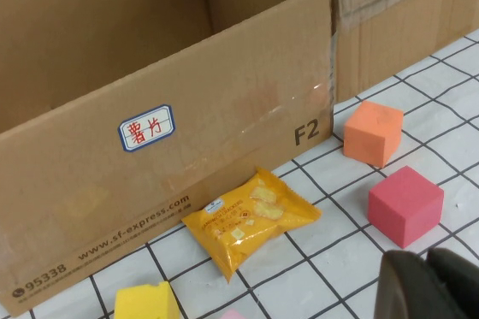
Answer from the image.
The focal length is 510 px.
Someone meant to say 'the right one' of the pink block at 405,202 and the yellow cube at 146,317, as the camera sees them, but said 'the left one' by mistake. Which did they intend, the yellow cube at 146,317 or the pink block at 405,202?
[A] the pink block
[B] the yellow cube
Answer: A
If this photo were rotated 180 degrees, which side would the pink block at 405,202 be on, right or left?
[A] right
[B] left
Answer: B
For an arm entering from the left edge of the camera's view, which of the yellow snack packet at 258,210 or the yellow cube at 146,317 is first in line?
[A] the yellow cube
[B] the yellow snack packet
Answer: A
